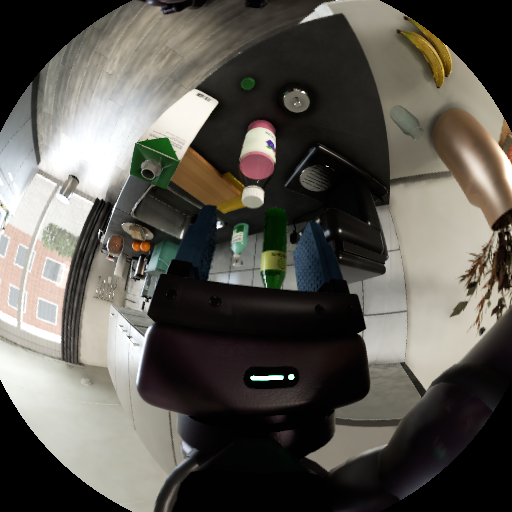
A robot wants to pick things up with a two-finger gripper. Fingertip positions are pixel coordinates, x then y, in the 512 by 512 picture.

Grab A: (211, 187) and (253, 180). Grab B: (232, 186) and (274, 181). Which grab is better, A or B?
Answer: B

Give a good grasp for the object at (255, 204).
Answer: [[236, 185], [270, 189]]

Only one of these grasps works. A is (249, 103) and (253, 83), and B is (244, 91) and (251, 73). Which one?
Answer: B

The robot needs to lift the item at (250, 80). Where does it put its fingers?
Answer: [[236, 77], [259, 88]]

